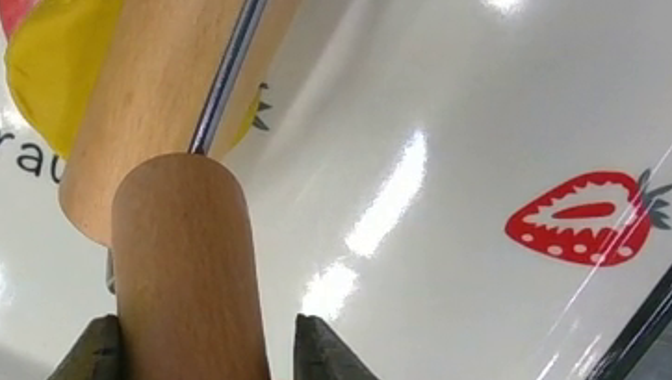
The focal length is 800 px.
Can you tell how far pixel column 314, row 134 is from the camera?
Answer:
Close to 24.4 cm.
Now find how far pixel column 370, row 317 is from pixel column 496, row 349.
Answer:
Best guess: 4.2 cm.
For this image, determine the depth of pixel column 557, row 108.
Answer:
That's 23.4 cm.
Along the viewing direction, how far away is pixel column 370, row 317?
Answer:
26.9 cm, roughly.
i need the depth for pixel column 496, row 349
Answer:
I'd say 26.9 cm.
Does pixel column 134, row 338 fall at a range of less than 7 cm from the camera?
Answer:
No.
